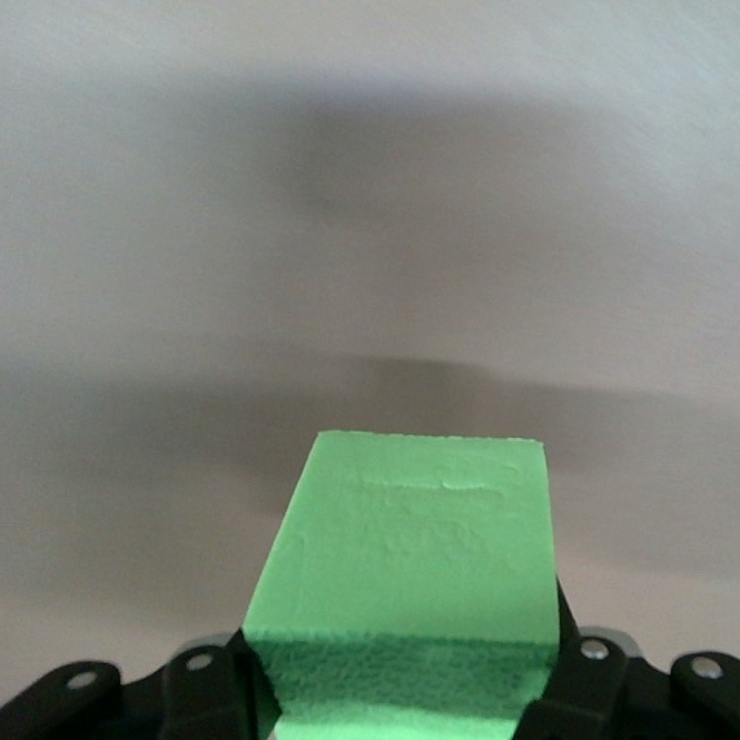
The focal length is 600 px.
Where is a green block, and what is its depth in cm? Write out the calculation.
Pixel: (401, 620)
Endpoints: (258, 585), (555, 585)
Size in the image = 555 - 258 = 297 px
Real size ≈ 6.0 cm
Depth = focal length × real size / size in the image = 600 × 6.0 / 297 = 12.1 cm
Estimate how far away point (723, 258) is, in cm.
19.4
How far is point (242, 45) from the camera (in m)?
0.186
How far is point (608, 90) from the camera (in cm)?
17.9
